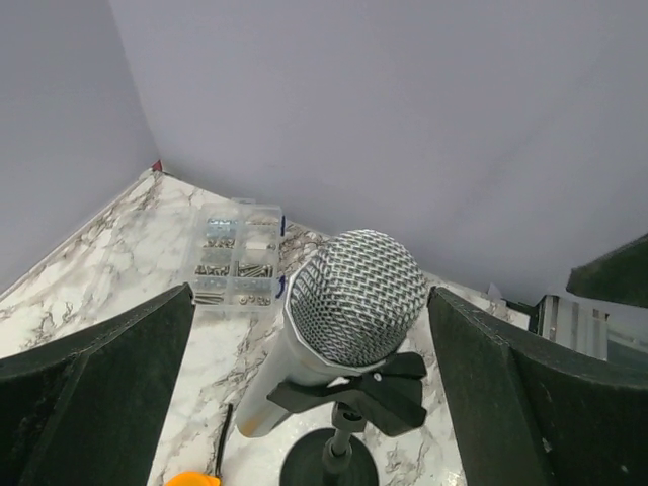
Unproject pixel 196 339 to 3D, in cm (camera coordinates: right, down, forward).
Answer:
(-17.8, 12.6, 54.2)

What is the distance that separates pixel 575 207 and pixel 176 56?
59.9 centimetres

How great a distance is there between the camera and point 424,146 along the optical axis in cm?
52.7

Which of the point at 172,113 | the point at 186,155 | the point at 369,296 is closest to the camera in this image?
the point at 369,296

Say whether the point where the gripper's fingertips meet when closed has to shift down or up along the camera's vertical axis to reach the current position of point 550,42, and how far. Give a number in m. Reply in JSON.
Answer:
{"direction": "up", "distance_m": 0.223}

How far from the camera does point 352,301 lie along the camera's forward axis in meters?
0.131

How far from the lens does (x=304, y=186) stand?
0.676 metres

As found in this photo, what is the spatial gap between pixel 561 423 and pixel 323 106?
0.536m

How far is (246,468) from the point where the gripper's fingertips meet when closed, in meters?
0.386

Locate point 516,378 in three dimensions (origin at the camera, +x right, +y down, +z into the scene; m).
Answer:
(0.040, 0.027, 0.082)

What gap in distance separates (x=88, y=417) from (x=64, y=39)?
0.630 metres

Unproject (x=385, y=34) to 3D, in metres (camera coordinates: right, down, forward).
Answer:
(0.067, -0.244, 0.451)

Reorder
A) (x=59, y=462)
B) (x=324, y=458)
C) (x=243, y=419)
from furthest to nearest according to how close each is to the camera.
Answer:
1. (x=324, y=458)
2. (x=243, y=419)
3. (x=59, y=462)

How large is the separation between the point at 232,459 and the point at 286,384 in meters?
0.333

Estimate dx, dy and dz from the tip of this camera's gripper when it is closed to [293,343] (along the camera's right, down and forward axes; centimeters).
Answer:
(-0.7, 1.9, 0.8)

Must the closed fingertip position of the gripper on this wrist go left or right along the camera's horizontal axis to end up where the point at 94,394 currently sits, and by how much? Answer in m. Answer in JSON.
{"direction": "left", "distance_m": 0.046}

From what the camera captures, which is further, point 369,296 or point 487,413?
point 369,296

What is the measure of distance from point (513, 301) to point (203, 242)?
0.513 m

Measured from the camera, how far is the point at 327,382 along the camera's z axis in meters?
0.180

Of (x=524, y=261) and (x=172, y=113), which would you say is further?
(x=172, y=113)

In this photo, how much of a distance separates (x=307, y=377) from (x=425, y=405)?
0.384 meters

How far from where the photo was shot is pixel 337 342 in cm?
13.6

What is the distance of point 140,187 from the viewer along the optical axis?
2.395 feet

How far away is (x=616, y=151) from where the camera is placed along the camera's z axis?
17.04 inches

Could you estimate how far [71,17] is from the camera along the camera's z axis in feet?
1.750

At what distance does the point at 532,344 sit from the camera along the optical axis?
0.297 ft

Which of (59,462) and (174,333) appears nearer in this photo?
(59,462)
